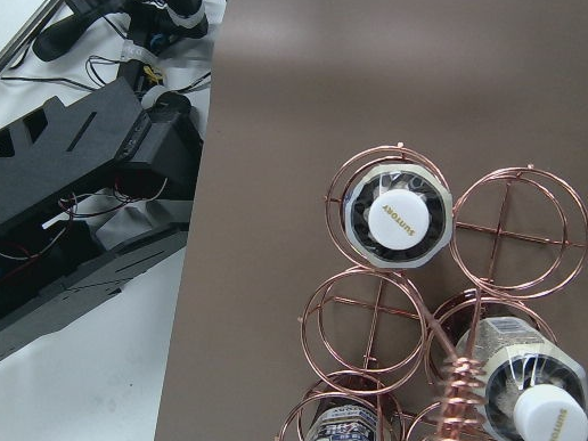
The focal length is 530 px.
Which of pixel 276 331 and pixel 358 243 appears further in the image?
pixel 276 331

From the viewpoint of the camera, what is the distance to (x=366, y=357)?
470mm

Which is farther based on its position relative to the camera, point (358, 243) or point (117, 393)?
point (117, 393)

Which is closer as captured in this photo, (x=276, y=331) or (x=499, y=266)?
(x=499, y=266)

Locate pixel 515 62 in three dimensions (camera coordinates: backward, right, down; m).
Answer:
(-0.447, 0.190, -0.136)

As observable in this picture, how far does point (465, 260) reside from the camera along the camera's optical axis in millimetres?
456

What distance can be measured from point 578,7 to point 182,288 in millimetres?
434

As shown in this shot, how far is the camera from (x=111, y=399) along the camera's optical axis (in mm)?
653

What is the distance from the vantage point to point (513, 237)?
1.463 feet

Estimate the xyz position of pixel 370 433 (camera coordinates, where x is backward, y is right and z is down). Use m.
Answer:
(-0.323, 0.047, 0.130)

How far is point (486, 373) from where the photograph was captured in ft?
0.924

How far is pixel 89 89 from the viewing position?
2.167 ft

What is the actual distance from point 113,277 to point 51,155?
0.134 metres

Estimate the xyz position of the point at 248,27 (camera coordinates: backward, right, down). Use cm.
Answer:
(-50.6, -4.3, -18.4)

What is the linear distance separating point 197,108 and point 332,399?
373 mm

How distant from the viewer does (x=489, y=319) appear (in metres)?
0.345

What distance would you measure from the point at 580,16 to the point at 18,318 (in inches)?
22.59

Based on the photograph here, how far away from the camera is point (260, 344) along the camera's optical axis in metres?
0.500

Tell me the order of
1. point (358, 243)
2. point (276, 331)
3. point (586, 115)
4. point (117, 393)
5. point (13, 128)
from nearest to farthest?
point (358, 243)
point (586, 115)
point (276, 331)
point (13, 128)
point (117, 393)

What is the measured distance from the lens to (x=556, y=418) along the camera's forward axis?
0.239m

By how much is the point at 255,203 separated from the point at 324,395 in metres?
0.199

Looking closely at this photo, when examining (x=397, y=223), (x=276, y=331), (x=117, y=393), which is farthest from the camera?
(x=117, y=393)

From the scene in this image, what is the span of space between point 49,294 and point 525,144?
45.1 centimetres
